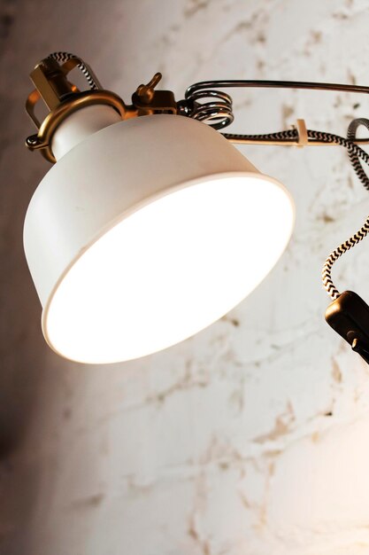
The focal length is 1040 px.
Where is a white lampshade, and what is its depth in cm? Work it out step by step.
Position in the image: (149, 237)
Opposite edges: (42, 303), (255, 170)
Apparent size = sqrt((255 - 42)^2 + (303 - 170)^2) = 251 px
True size ≈ 12.5 cm
Depth = focal length * true size / apparent size = 1040 * 12.5 / 251 = 51.8 cm
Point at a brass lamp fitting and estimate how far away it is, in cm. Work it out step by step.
Position in the image: (77, 99)
Opposite edges: (26, 103), (172, 94)
Apparent size = sqrt((172 - 26)^2 + (103 - 94)^2) = 146 px
True size ≈ 7.6 cm
Depth = focal length * true size / apparent size = 1040 * 7.6 / 146 = 54.1 cm
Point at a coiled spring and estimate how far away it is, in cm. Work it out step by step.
Position in the image: (209, 107)
Opposite edges: (185, 96), (234, 118)
Apparent size = sqrt((234 - 185)^2 + (118 - 96)^2) = 54 px
True size ≈ 2.9 cm
Depth = focal length * true size / apparent size = 1040 * 2.9 / 54 = 55.9 cm
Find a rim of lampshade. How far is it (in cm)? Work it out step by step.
Position in the image: (138, 208)
Opposite edges: (42, 308), (260, 173)
Apparent size = sqrt((260 - 42)^2 + (308 - 173)^2) = 256 px
True size ≈ 11.1 cm
Depth = focal length * true size / apparent size = 1040 * 11.1 / 256 = 45.1 cm
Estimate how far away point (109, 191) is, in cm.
46.0
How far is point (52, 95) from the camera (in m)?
0.536
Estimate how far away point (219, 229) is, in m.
0.535
